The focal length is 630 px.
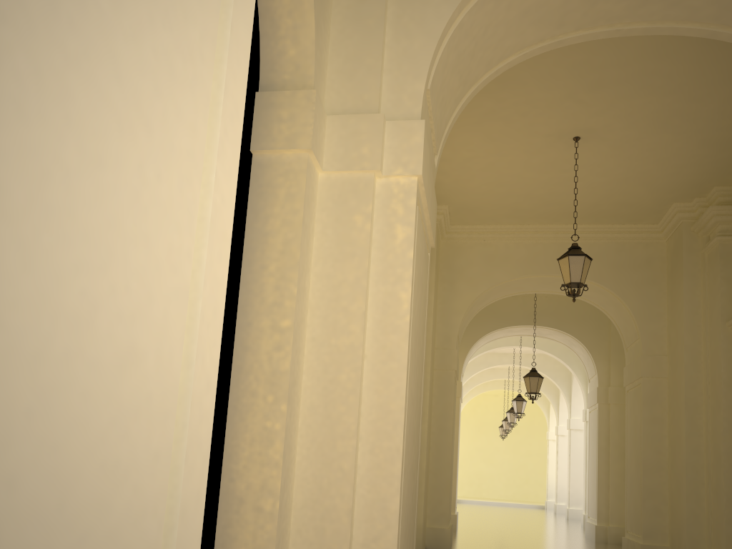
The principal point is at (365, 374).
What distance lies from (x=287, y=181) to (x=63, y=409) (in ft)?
12.2

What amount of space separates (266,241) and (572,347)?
15.1 m

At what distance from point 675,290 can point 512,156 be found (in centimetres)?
428

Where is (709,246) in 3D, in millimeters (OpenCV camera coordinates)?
(5952, -2220, 10847)

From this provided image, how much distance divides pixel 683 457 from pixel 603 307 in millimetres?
3924

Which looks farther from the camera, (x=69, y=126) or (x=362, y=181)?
(x=362, y=181)

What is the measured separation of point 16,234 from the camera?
66 cm

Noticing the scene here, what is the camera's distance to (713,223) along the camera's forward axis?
10.7 meters

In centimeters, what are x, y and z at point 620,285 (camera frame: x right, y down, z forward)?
(506, -177, 1246)

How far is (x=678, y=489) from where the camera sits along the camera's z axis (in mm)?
11124

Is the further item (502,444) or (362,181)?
(502,444)

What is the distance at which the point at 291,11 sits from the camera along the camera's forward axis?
4.26 meters

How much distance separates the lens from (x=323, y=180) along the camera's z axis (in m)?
4.50

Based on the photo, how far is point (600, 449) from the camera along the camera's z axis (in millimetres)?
16296

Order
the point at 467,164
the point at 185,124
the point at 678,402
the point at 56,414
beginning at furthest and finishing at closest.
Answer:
the point at 678,402, the point at 467,164, the point at 185,124, the point at 56,414

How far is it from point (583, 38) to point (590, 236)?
719 cm

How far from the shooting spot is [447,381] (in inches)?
502

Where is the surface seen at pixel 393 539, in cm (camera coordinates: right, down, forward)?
(18, 109, 412)

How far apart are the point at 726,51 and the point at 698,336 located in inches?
203

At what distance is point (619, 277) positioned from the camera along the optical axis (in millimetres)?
12487

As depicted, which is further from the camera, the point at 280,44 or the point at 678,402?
the point at 678,402

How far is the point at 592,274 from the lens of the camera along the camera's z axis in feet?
41.3

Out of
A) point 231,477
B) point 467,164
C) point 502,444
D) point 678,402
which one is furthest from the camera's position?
point 502,444
